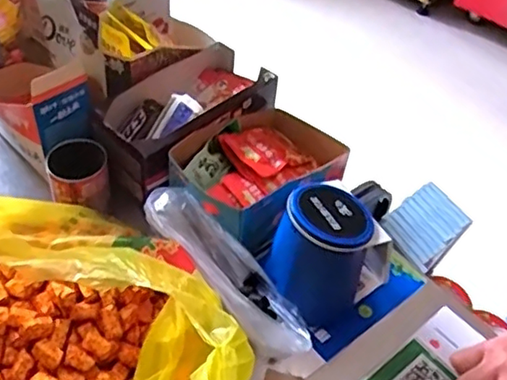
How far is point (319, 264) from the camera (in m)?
0.492
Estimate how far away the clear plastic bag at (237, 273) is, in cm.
53.4
